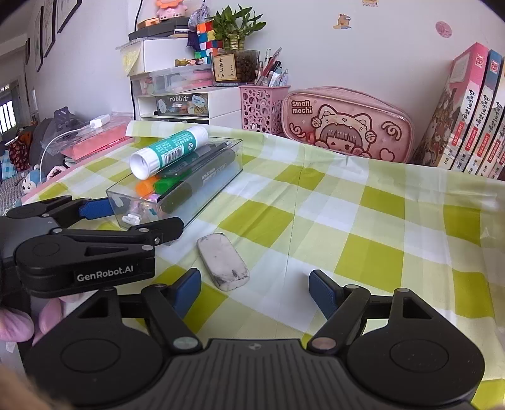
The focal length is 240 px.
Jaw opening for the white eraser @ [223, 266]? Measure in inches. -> 1.1 in
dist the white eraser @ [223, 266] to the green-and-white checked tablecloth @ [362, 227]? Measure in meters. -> 0.139 m
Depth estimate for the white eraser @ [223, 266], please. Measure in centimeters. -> 17.0 cm
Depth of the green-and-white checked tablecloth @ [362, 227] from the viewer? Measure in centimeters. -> 21.5 cm
